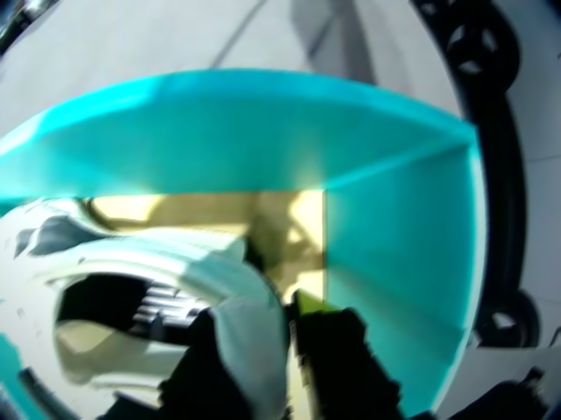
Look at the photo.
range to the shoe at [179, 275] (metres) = 0.072
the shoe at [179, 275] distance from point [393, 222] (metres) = 0.095
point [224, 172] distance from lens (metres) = 0.096
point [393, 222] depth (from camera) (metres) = 0.092
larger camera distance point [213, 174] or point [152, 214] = point [152, 214]
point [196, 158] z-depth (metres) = 0.071
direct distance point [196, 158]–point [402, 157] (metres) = 0.076
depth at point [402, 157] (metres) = 0.071
